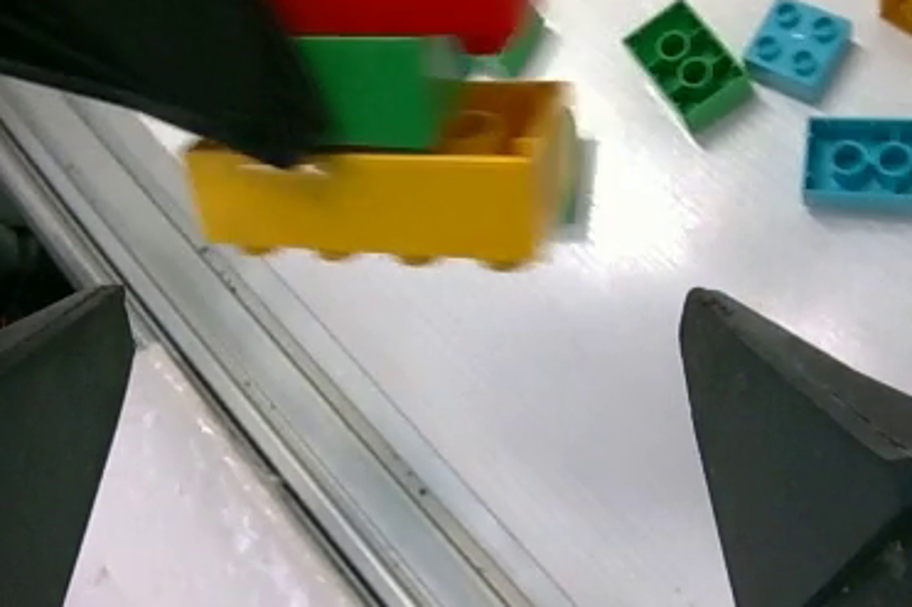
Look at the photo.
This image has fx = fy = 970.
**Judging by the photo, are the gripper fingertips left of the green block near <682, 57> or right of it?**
left

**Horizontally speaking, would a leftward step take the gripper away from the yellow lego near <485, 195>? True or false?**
True.

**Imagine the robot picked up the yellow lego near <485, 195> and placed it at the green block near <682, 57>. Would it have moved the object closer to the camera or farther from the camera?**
farther

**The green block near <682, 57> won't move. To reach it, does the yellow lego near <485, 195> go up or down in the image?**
up

